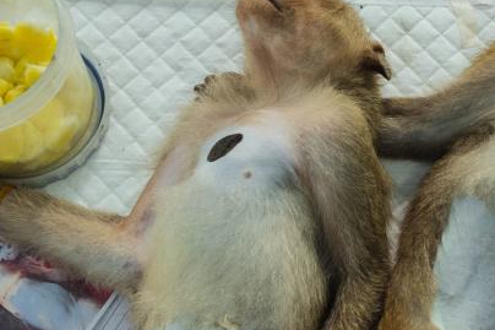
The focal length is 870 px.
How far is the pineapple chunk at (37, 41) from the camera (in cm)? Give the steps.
Edges: (10, 43), (57, 43)
Actual size ~ 2.6 cm
Size in pixels = 57 - 10 = 47 px
Depth = focal length * actual size / size in pixels = 870 * 2.6 / 47 = 48.1 cm
